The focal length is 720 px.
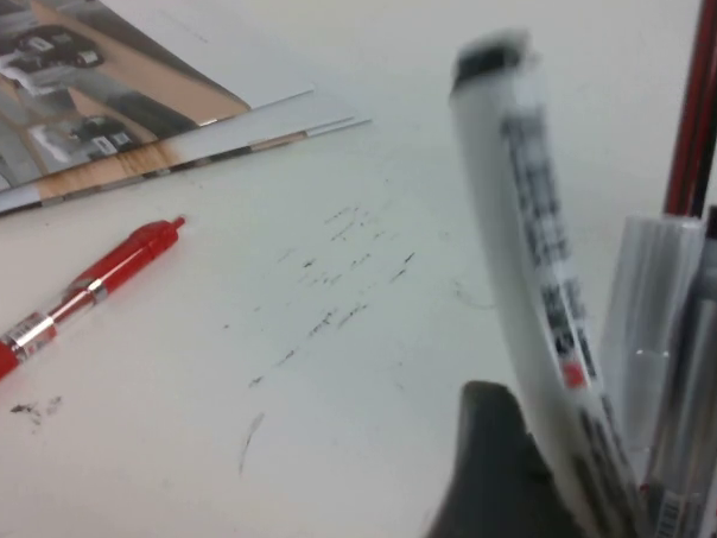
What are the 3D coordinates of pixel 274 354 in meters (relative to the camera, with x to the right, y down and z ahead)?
(-0.033, 0.033, 0.279)

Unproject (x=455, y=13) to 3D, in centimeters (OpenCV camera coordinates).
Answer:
(7.2, -18.9, 54.0)

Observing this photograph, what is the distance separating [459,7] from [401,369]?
363 mm

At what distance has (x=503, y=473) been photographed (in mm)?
65

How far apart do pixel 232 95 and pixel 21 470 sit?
0.25 metres

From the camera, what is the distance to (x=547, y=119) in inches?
17.25

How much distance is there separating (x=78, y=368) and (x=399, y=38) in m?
0.33

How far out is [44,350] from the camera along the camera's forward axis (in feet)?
0.88

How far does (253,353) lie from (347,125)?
0.18m

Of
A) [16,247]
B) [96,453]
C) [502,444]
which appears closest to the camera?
[502,444]

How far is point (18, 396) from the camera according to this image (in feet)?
0.82

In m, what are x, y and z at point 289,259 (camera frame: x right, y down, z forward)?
(-0.031, -0.004, 0.321)

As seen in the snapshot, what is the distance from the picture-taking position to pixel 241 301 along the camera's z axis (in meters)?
0.30

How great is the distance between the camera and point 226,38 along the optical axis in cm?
46.8

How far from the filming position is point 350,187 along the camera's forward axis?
36.6cm

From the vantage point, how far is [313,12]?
0.51m

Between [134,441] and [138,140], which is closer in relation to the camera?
[134,441]

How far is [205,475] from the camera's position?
238 mm

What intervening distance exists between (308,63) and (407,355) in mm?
242

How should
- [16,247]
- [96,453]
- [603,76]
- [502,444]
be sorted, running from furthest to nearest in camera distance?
[603,76] → [16,247] → [96,453] → [502,444]

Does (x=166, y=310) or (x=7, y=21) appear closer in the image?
(x=166, y=310)

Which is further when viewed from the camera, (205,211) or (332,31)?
(332,31)

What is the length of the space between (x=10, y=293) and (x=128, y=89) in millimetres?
163
